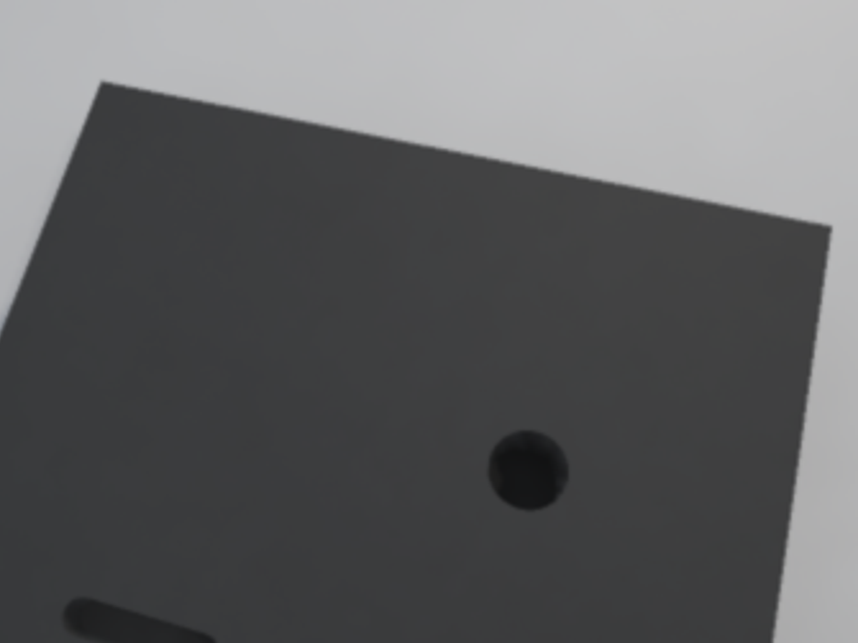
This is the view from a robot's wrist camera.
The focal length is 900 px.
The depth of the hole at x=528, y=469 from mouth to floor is 18 millimeters.
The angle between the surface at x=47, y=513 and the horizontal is 0°.
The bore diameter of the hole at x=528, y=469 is 12 millimeters.
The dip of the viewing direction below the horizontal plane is 72°.
